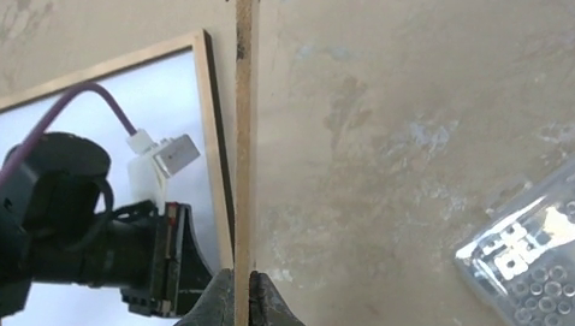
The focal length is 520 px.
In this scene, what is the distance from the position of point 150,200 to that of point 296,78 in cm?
20.1

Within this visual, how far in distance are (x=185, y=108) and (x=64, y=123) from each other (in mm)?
167

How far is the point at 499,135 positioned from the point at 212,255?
298mm

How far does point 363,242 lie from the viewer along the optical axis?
1.623 feet

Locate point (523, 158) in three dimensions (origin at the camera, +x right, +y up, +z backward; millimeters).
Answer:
(206, 4, -471)

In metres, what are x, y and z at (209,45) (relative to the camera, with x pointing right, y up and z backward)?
(-0.087, 0.129, -0.580)

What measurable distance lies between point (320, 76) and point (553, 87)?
211mm

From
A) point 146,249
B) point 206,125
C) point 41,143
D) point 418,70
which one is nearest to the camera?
point 41,143

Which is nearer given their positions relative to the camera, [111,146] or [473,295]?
[473,295]

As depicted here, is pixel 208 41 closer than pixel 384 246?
No

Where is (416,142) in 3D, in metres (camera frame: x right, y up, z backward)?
(0.120, 0.019, -0.500)

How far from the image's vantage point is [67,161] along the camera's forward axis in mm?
338

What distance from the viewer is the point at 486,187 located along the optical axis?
0.474m

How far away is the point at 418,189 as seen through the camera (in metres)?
0.490

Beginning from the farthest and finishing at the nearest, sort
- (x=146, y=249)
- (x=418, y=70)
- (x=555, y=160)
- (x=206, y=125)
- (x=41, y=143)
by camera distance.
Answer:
(x=206, y=125) > (x=418, y=70) > (x=555, y=160) > (x=146, y=249) > (x=41, y=143)

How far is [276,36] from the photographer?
0.565 metres

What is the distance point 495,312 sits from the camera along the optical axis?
17.78 inches

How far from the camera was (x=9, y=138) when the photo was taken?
646 millimetres

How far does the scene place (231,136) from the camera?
558mm

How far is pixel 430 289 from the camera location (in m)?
0.470

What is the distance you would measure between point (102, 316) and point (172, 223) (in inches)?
7.71

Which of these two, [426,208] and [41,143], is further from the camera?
[426,208]

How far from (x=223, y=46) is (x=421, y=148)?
243mm
